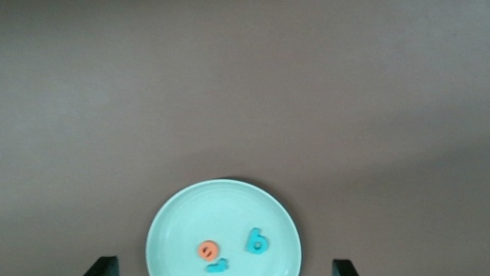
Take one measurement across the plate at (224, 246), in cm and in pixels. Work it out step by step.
Physical span ~ 20.0 cm
Edge pixels: (146, 253), (301, 253)
Span in pixels = 301 - 146 = 155 px
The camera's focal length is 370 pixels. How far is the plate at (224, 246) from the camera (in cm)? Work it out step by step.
Distance = focal length * physical span / span in pixels = 370 * 20.0 / 155 = 47.7 cm
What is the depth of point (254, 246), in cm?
48.9
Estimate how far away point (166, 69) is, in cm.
47.6
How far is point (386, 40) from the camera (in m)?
0.464
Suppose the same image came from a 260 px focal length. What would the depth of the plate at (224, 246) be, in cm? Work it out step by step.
Distance = focal length * physical span / span in pixels = 260 * 20.0 / 155 = 33.5 cm
